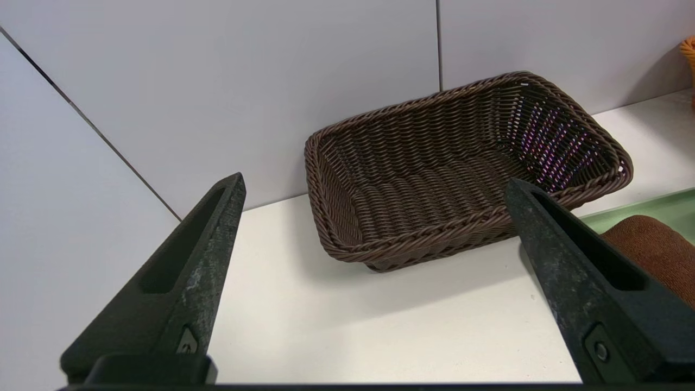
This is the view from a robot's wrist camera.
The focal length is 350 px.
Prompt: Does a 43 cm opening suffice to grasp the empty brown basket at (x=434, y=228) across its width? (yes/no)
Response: yes

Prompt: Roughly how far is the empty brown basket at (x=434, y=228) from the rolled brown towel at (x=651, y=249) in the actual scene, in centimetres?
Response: approx. 18 cm

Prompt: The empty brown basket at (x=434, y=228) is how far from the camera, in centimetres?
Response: approx. 31 cm

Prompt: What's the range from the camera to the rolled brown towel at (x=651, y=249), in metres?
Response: approx. 0.29 m

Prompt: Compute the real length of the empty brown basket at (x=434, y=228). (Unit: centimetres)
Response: approx. 30 cm

